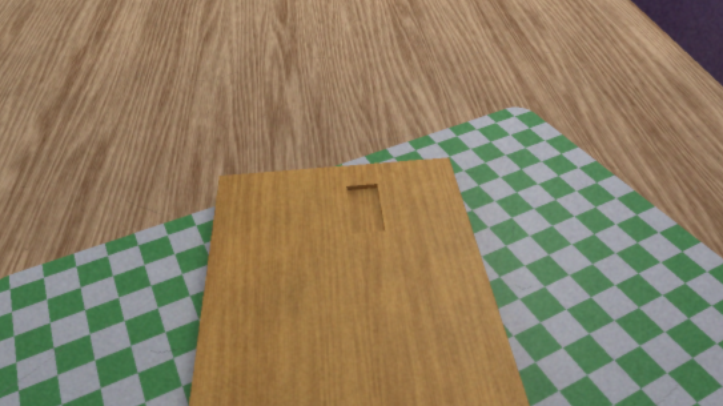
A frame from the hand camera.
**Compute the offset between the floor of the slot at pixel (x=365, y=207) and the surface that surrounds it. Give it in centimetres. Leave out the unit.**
0.3

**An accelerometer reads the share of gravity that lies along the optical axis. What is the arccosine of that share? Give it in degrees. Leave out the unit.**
47

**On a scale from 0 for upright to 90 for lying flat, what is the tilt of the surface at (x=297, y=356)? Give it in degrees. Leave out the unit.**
90

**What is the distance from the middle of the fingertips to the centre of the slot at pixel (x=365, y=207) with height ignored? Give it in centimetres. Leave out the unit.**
19.9

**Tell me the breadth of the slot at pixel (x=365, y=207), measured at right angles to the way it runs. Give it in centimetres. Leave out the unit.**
1.8

